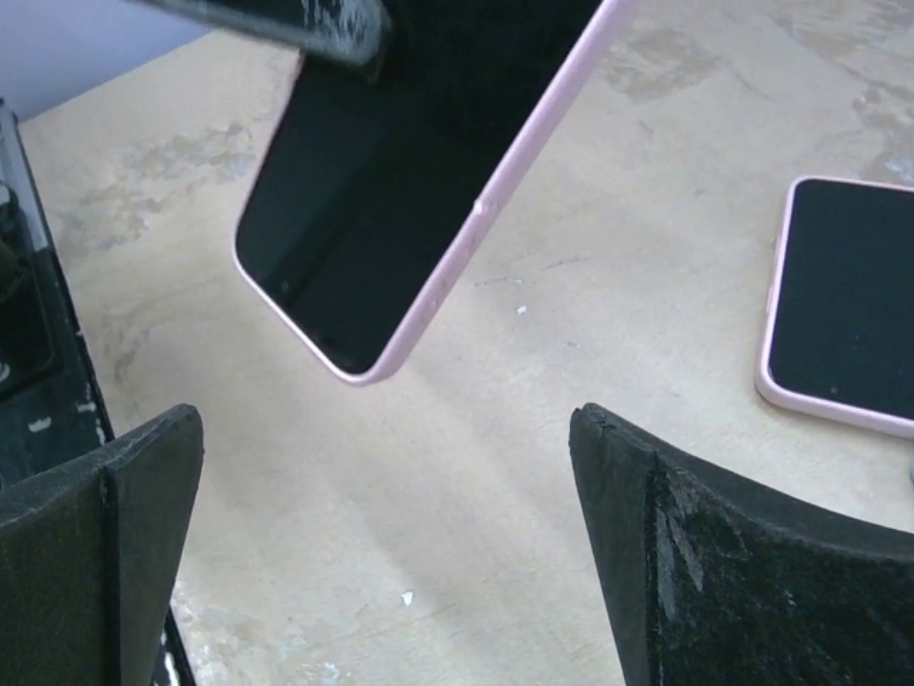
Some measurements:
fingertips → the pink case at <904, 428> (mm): 243
